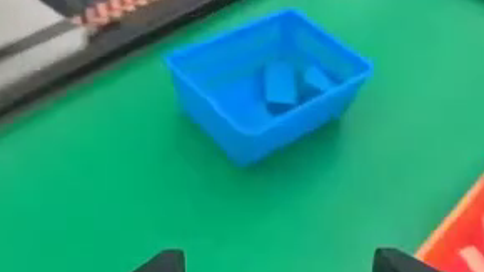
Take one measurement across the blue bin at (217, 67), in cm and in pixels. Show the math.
Physical size ≈ 15.4 cm
Edge pixels: (191, 118), (341, 43)
Size in the image = √((341 − 191)² + (118 − 43)²) = 168 px
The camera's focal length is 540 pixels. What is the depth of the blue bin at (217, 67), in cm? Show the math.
Distance from the camera = focal length × physical size / size in the image = 540 × 15.4 / 168 = 49.5 cm
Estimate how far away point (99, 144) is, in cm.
45.9
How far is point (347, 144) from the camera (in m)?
0.49
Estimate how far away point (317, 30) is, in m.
0.50
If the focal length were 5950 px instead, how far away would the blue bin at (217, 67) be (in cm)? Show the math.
Distance from the camera = focal length × physical size / size in the image = 5950 × 15.4 / 168 = 545.4 cm
